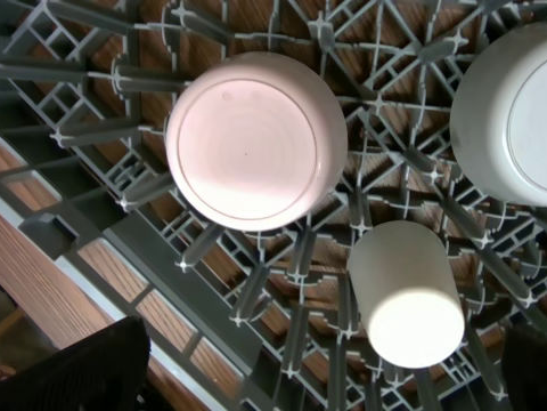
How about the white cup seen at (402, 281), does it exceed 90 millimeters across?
No
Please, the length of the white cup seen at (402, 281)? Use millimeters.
Approx. 100 millimeters
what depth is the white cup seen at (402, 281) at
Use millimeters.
Approx. 213 millimeters
